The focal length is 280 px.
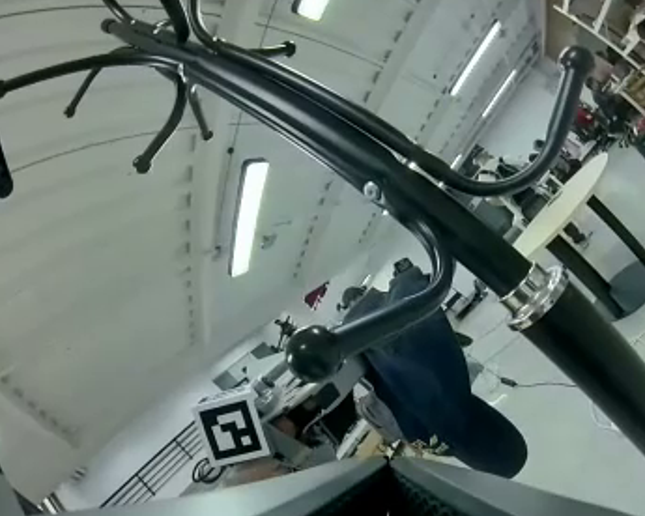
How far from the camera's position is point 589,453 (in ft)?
2.155

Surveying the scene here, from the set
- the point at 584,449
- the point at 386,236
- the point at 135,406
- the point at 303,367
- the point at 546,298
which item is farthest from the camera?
the point at 386,236

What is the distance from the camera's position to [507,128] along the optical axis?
5118 millimetres

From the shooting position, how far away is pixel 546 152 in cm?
13.7

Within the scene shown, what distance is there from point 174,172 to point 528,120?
626.6cm

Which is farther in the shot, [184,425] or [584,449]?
[184,425]

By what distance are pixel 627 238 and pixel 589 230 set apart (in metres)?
1.855

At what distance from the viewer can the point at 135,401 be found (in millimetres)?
3068

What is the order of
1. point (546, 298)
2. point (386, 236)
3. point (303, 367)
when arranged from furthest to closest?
point (386, 236), point (546, 298), point (303, 367)

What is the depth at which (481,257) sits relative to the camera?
0.161 meters

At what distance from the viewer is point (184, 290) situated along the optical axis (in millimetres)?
2945

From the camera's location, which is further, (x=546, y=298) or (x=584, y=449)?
(x=584, y=449)

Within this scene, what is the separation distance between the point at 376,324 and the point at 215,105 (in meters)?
2.114

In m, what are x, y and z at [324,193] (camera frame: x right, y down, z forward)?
(0.014, -0.876, 3.960)

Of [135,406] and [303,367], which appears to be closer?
[303,367]

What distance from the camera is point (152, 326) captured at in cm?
280.4

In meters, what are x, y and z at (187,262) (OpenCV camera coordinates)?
(-1.303, 0.012, 2.767)

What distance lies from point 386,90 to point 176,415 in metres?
8.742

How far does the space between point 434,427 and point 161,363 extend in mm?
3830

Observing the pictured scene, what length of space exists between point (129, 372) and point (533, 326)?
3735 millimetres

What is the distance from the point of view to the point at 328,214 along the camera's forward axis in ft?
13.381

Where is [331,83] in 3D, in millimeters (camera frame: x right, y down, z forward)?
(29, -1676, 2645)

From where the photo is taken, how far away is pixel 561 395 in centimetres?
112.0
